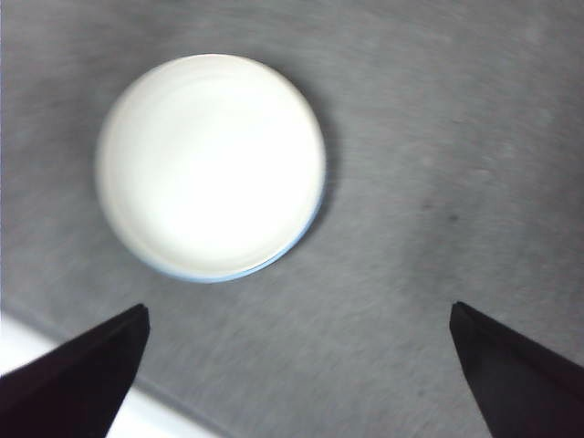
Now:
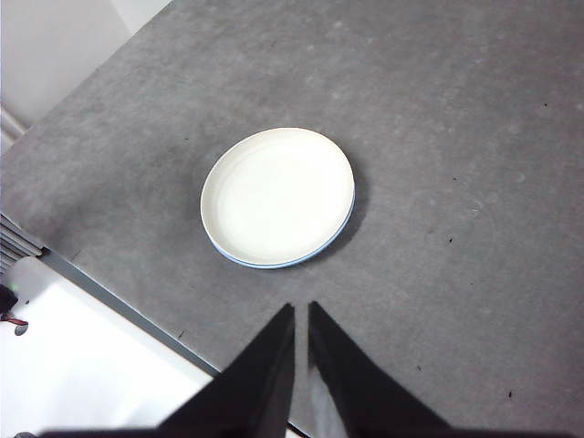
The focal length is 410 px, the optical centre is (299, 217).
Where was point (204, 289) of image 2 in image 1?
[136, 305]
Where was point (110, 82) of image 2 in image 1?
out of view
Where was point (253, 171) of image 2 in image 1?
[172, 122]
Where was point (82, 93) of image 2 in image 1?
out of view
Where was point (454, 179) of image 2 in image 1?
[457, 123]
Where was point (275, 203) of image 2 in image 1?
[212, 175]
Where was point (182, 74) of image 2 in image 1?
out of view
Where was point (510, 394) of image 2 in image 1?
hidden
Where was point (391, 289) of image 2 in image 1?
[381, 292]
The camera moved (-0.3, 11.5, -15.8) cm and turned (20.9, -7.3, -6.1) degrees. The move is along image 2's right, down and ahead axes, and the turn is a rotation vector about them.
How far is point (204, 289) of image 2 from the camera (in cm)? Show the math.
In image 1: (136, 305)
Lens distortion: small
Without the rotation = (136, 305) rotated by (-20.9, 7.3, 6.1) degrees = (157, 456)
Parallax in y = 456 - 289 = 167 px
Pixels from centre = 456 - 217 = 239 px
Depth = (focal length * move down - pixels from centre * move ahead) / parallax = (410 * 11.5 - 239 * (-15.8)) / 167 = (4715 - (-3776.2)) / 167 = 8491.2 / 167 = 50.8 cm
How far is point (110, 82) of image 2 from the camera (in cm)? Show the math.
In image 1: out of view, so can't triangulate
Depth ~ 79.2 cm
